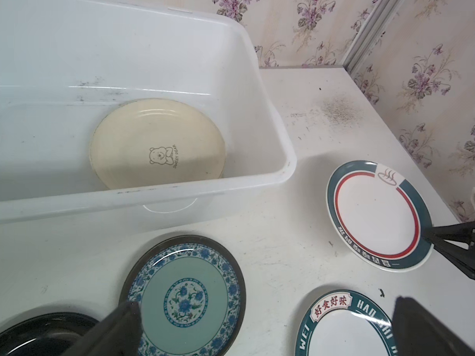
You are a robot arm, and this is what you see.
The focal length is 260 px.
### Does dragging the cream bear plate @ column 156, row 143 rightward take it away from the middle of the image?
No.

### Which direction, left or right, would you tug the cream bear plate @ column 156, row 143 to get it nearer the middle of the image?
Right.

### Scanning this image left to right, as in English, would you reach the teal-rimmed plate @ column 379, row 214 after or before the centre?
After.

